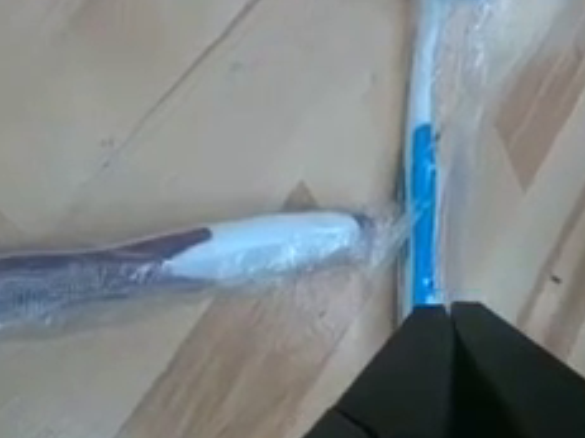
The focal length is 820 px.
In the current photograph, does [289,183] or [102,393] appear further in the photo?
[289,183]

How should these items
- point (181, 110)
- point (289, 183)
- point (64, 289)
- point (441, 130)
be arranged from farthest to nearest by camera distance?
point (441, 130) → point (289, 183) → point (181, 110) → point (64, 289)

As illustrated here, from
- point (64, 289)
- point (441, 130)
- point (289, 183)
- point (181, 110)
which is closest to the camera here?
point (64, 289)

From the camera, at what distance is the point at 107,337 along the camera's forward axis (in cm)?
17.1

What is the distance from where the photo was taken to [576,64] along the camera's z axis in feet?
0.983

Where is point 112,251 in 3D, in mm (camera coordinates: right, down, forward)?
(-34, 6, 162)

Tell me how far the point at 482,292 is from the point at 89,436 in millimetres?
149

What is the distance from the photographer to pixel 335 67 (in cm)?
20.4

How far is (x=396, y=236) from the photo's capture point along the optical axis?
0.749 feet

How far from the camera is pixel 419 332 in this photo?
94mm

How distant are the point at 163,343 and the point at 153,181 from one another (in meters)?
0.036

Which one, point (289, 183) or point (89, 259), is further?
point (289, 183)

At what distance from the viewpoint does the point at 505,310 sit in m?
0.291

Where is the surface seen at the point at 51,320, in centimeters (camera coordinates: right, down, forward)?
(-4.5, 1.9, 16.1)

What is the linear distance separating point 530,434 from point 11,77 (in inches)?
4.43

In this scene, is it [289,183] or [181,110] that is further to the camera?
[289,183]

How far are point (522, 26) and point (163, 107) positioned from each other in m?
0.148

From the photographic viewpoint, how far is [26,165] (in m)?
0.152

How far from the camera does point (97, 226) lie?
6.47 inches

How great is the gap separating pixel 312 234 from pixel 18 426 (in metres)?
0.076

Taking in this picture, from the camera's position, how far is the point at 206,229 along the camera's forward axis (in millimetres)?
179

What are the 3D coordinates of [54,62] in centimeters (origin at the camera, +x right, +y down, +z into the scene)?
(-4.2, -2.8, 15.2)

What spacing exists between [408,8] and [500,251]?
10.0 cm
